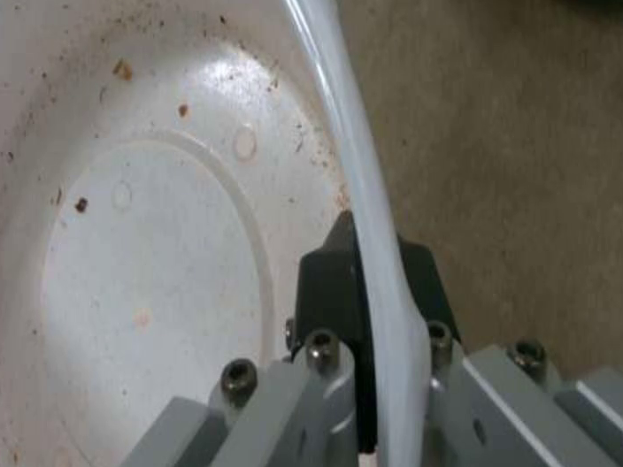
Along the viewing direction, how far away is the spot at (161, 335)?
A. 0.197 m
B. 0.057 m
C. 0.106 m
A
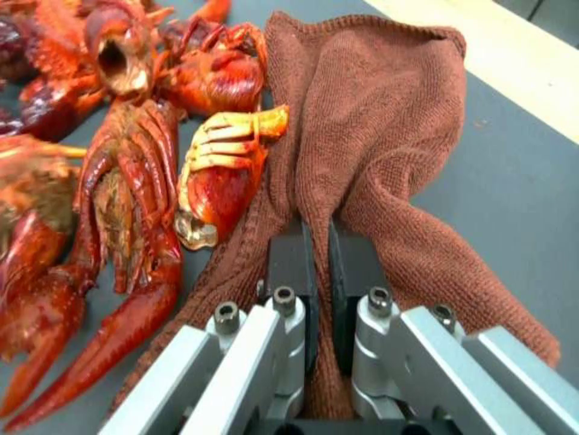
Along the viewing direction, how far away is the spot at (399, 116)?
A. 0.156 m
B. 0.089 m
A
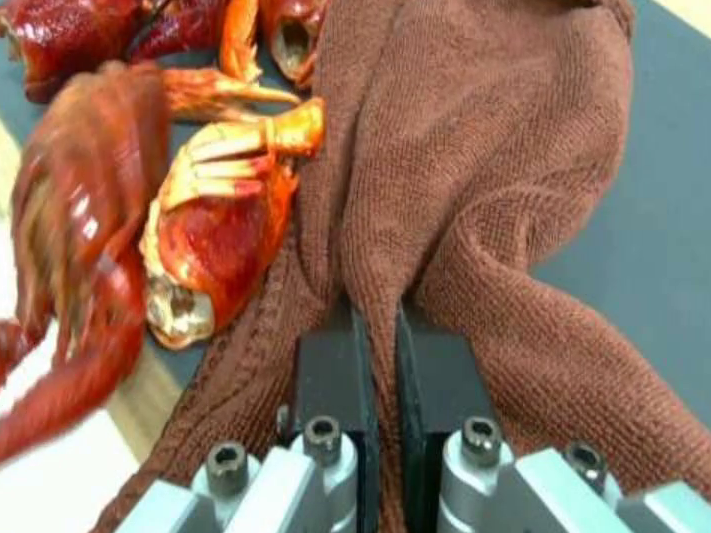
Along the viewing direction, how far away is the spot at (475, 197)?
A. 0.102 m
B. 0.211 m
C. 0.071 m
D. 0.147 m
D
